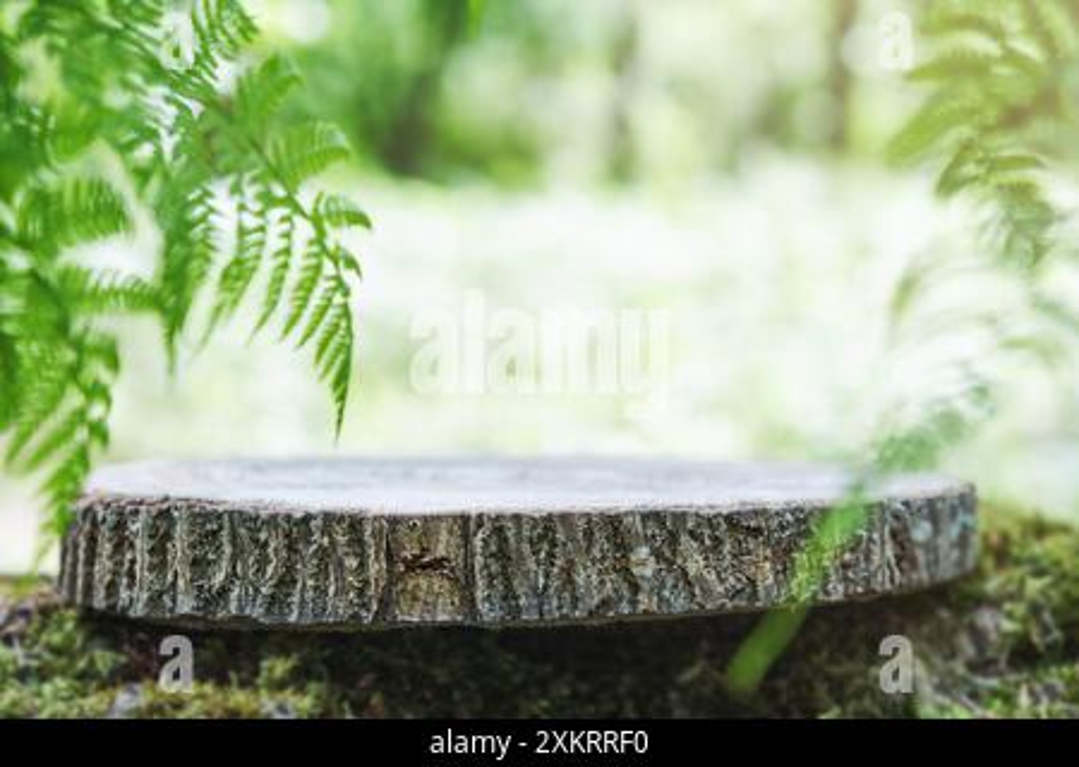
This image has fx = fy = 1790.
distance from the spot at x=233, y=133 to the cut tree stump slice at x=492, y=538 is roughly 6.5 in
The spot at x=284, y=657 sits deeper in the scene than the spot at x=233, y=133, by 7.4 in.
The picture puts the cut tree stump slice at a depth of 22.8 in.
